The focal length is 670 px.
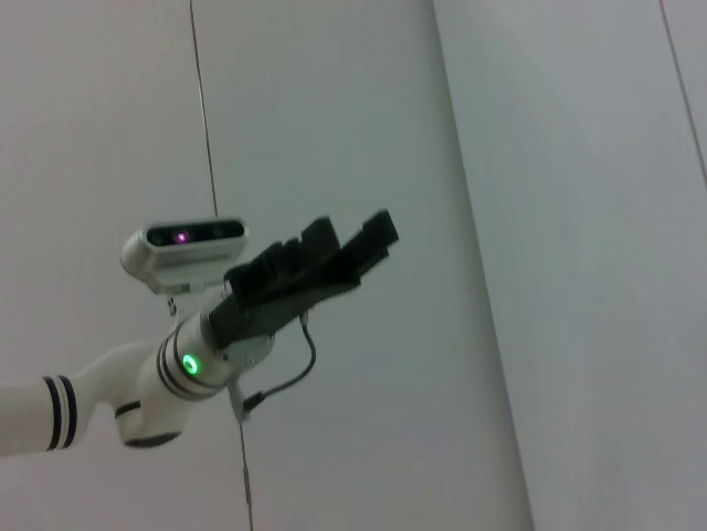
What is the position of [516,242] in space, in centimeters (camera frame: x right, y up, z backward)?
(19.8, 3.1, -85.1)

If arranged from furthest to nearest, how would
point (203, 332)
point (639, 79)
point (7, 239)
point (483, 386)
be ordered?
1. point (483, 386)
2. point (7, 239)
3. point (639, 79)
4. point (203, 332)

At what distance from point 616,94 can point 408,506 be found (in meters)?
0.552

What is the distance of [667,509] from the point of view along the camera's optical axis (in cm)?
68.0

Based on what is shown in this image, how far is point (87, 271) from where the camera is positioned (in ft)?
2.618

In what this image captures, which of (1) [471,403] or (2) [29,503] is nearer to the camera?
(2) [29,503]

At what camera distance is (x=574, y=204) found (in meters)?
0.743

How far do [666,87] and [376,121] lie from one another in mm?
420

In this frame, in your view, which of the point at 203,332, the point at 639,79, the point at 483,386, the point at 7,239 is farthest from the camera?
the point at 483,386

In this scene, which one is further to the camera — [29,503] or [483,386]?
[483,386]

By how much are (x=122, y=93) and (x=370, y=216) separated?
35.3 centimetres

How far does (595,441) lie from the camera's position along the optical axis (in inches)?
30.06

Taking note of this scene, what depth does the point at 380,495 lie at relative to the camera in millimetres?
858

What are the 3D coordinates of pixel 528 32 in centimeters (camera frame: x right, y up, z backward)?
(19.5, 27.2, -78.2)

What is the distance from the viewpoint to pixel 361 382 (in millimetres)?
872

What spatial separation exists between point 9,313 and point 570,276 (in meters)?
0.639

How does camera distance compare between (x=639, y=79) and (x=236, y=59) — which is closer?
(x=639, y=79)

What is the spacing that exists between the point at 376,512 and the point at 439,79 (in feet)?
1.990

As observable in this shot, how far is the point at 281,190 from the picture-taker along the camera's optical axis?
0.883 meters

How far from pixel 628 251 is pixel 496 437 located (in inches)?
13.85

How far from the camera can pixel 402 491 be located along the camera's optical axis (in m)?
0.866

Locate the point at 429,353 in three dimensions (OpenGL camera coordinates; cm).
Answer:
(9.3, -11.7, -90.6)

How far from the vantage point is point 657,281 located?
652 millimetres
